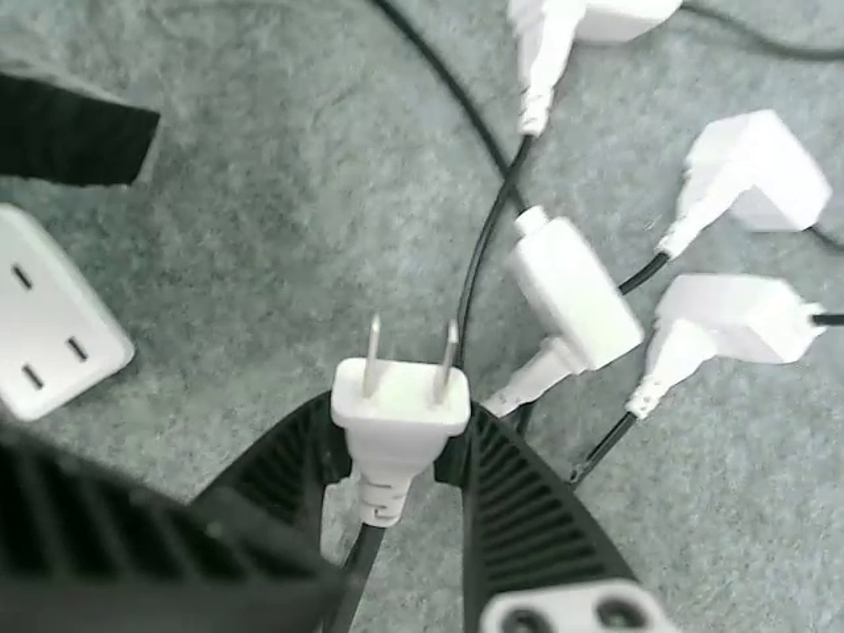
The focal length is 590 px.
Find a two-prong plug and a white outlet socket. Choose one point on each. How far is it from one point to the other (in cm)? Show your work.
Two-prong plug: pixel (398, 397), depth ≈ 10.9 cm
White outlet socket: pixel (53, 331), depth ≈ 15.3 cm
Gap across the image ≈ 9.2 cm
Depth gap = 15.3 - 10.9 = 4.4 cm
Distance = √(gap across the image² + depth gap²) = √(9.2² + 4.4²) = 10.2 cm
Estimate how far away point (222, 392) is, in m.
0.186
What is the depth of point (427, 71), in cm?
19.8
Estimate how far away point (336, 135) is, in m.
0.190
